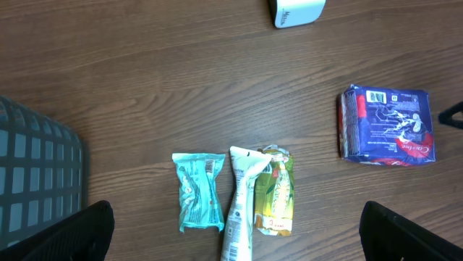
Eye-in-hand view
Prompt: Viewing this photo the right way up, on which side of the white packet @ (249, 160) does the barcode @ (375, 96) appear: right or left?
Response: right

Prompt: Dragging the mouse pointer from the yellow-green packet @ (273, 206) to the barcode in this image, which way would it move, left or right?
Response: right

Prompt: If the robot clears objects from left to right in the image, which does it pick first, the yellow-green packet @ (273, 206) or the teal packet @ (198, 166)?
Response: the teal packet

